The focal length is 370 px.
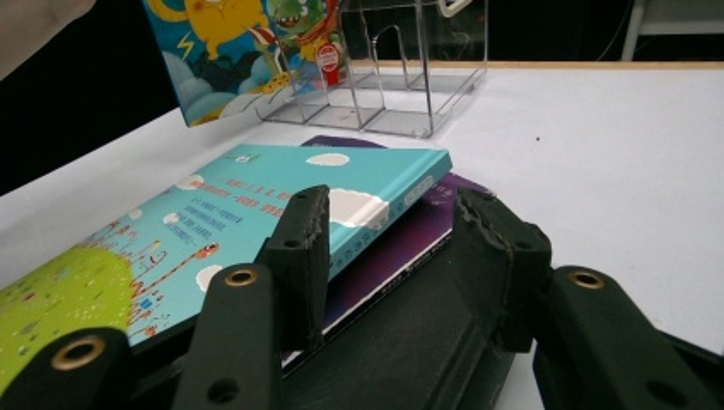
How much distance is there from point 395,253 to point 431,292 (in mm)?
25

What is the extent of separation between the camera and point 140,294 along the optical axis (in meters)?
0.19

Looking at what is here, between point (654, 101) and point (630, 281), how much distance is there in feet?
0.69

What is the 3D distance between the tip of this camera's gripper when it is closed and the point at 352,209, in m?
0.06

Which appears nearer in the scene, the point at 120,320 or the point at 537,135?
the point at 120,320

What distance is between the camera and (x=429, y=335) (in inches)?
5.77

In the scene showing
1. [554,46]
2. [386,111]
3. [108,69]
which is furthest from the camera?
[554,46]

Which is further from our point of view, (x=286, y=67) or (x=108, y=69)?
(x=108, y=69)

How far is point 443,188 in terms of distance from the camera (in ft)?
0.67

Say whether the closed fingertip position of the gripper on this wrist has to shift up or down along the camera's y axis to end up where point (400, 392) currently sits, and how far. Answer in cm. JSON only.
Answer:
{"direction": "down", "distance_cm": 6.0}

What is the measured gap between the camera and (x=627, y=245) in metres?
0.21

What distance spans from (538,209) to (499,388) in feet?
0.45

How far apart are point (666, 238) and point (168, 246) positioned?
28.5 cm

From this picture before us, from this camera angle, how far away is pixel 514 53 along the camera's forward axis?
186.7cm

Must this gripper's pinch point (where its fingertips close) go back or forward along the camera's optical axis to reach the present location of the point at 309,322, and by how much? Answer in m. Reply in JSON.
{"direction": "back", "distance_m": 0.033}

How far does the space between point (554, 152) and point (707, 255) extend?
0.12 meters

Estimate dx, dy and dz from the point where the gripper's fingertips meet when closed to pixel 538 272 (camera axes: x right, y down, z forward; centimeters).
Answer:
(2.5, 0.6, -4.2)

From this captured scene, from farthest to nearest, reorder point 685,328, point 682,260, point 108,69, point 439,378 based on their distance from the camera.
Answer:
1. point 108,69
2. point 682,260
3. point 685,328
4. point 439,378

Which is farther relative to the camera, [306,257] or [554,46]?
[554,46]

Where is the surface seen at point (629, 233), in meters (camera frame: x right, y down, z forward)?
(0.154, 0.016, 0.212)

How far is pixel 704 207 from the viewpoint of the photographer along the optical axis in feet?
0.70

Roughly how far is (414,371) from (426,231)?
67mm

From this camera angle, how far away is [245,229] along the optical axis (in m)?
0.20

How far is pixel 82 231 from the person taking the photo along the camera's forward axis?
34.7 centimetres

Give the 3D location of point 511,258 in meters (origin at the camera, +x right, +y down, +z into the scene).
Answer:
(0.028, 0.010, 0.070)

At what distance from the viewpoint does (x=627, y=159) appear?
0.858 feet

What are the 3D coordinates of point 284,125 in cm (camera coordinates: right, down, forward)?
(-9.1, -9.4, 43.9)
